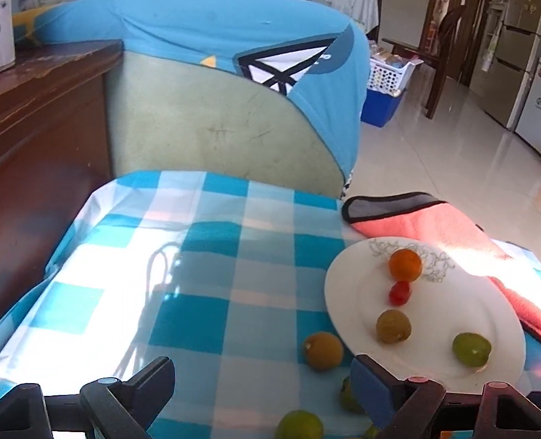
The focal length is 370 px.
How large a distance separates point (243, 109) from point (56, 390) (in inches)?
13.69

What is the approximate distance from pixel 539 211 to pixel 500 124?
1652 millimetres

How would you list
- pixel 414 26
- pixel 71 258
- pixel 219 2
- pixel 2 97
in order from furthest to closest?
1. pixel 414 26
2. pixel 219 2
3. pixel 71 258
4. pixel 2 97

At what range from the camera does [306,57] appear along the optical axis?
0.379m

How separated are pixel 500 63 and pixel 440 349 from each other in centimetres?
347.8

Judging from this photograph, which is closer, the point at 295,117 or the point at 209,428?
the point at 209,428

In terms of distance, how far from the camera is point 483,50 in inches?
120.42

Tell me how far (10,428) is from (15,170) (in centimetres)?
24.9

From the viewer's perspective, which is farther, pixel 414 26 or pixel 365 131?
pixel 414 26

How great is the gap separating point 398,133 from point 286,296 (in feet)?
5.431

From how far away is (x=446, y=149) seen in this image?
5.665 ft

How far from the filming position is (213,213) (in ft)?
1.333

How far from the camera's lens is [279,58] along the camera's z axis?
1.250 ft

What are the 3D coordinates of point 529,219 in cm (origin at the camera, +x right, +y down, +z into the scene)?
(111.6, -4.1, 130.1)

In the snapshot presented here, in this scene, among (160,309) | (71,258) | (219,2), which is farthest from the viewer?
(219,2)

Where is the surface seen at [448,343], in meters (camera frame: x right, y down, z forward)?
(0.156, 0.102, 0.278)

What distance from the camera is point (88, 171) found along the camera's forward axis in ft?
1.259

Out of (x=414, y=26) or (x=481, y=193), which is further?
(x=414, y=26)

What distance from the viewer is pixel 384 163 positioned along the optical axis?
1.414 meters

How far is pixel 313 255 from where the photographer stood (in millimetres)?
366

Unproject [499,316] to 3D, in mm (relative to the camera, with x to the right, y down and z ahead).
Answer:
(228, 87, 303)

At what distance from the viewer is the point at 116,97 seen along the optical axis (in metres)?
0.414

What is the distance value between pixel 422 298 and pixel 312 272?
4.32 inches
